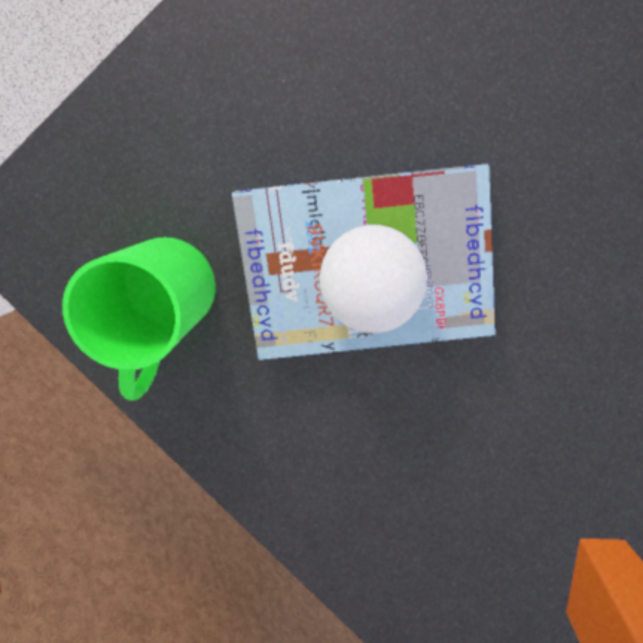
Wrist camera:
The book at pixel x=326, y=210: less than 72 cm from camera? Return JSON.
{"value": true}
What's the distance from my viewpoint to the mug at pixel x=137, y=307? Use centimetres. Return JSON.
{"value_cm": 47.5}
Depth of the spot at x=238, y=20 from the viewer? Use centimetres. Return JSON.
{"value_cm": 42.6}
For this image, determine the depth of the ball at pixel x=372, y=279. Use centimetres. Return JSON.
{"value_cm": 36.3}
